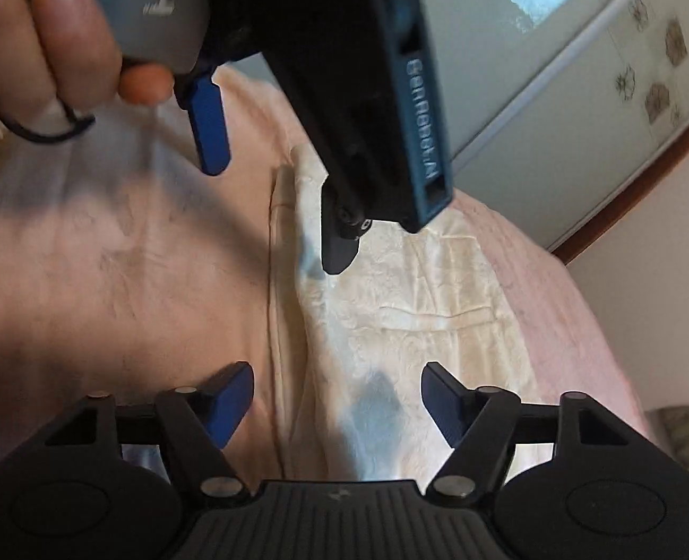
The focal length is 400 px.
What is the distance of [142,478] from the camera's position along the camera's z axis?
54 mm

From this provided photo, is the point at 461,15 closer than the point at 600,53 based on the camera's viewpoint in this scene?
Yes

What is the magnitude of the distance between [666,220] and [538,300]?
4.121 feet

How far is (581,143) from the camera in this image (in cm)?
106.3

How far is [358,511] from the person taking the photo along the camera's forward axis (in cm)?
5.2

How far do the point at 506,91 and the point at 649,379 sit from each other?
3.791 ft

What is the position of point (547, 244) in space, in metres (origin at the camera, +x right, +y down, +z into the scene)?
(0.860, -0.151, 1.505)

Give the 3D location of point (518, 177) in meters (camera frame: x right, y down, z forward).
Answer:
(0.544, -0.323, 1.116)

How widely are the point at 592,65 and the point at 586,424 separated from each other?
1156 mm

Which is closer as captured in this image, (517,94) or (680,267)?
(517,94)

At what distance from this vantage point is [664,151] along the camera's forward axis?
46.46 inches

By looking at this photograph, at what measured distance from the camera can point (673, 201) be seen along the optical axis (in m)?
1.154

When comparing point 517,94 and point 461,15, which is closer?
point 461,15

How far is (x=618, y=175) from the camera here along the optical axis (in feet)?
4.152

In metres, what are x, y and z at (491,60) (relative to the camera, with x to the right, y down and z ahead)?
(0.334, -0.502, 0.753)

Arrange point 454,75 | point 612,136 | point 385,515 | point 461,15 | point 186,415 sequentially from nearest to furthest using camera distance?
1. point 385,515
2. point 186,415
3. point 461,15
4. point 454,75
5. point 612,136

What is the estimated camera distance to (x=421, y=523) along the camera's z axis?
4.9cm

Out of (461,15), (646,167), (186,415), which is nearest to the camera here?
(186,415)

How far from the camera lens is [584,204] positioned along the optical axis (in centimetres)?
136.3

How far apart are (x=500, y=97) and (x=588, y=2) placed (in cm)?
37.4

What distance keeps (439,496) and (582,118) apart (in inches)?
50.47

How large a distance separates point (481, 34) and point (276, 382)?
33.39 inches

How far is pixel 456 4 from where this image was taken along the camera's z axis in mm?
627
